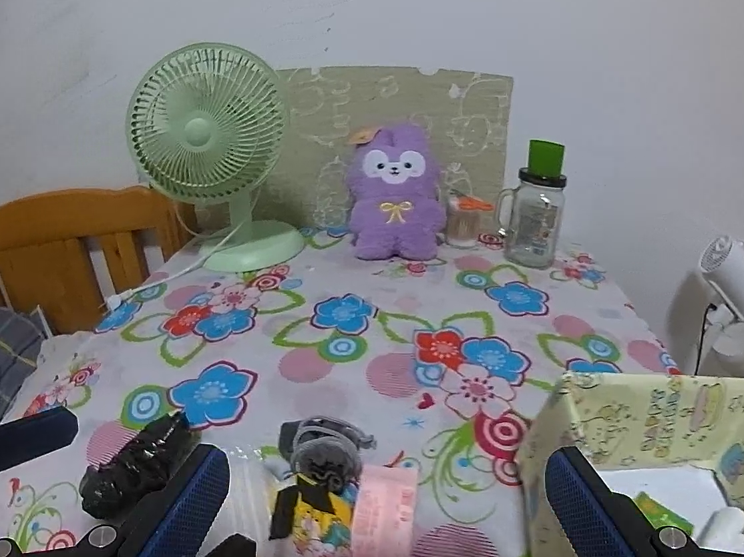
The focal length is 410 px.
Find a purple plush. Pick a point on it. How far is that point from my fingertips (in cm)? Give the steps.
Where the fingertips would meet: at (389, 449), depth: about 12.9 cm
Purple plush: at (396, 192), depth: about 56.1 cm
Forward = object depth - fingertip depth = 56.1 - 12.9 = 43.2 cm
Right of the fingertips: about 1.3 cm
Down from the fingertips: about -24.1 cm
Distance = sqrt(forward^2 + right^2 + down^2) = sqrt(43.2^2 + 1.3^2 + (-24.1)^2) = 49.5 cm
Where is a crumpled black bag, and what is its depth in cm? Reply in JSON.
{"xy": [135, 467], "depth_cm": 24.8}
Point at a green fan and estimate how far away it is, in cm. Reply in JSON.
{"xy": [203, 133], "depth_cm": 40.7}
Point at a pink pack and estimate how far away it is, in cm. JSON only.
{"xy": [385, 526], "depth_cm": 24.1}
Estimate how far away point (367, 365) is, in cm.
39.3
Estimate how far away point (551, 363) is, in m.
0.397
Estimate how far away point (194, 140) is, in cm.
41.0
